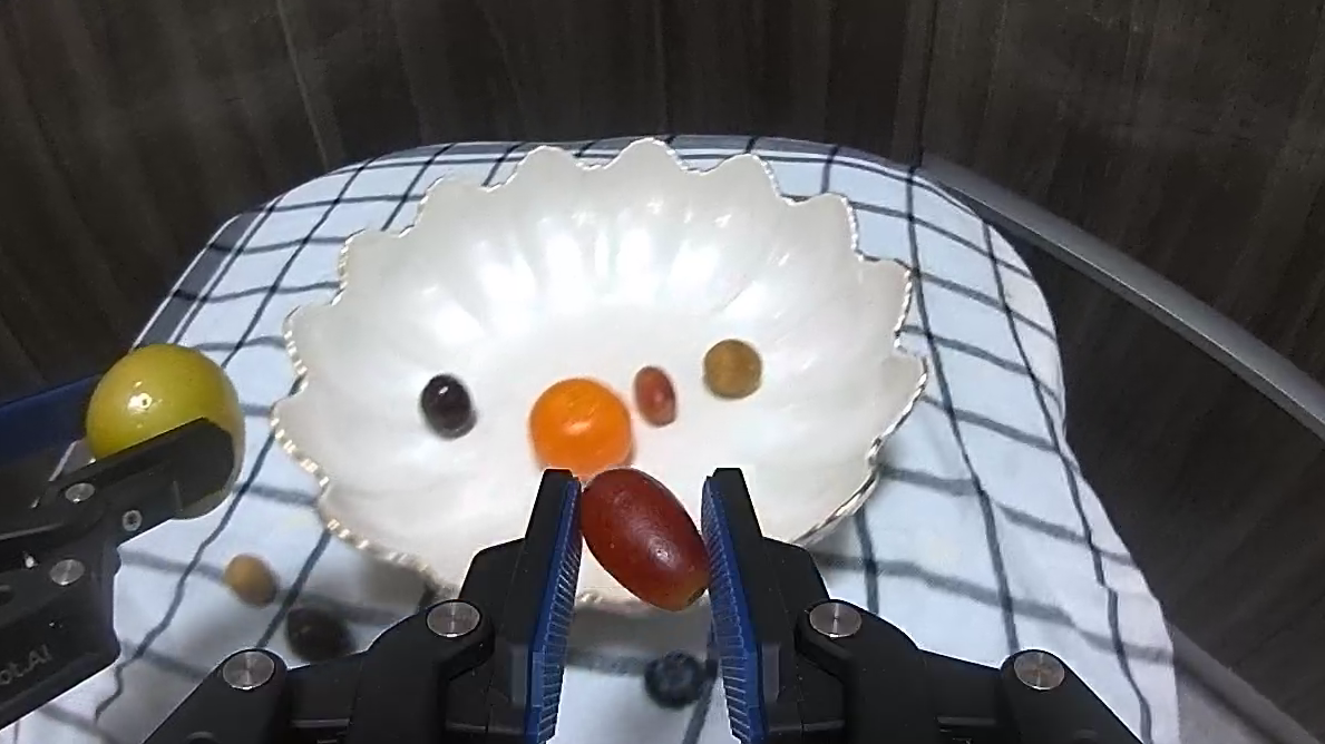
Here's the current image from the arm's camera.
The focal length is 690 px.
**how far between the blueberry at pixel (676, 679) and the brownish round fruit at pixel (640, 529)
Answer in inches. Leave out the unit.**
6

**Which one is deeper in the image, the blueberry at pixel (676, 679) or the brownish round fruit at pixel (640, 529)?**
blueberry

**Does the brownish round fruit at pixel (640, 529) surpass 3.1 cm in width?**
nope

